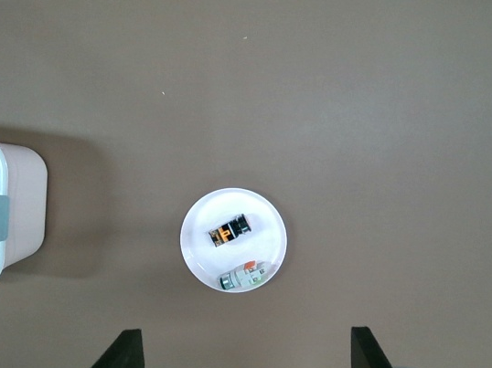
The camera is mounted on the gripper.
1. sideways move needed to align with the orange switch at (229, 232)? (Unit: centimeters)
5.3 centimeters to the left
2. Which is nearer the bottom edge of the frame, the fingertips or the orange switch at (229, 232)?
the fingertips
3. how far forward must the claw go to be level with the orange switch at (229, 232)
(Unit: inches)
16.7 inches
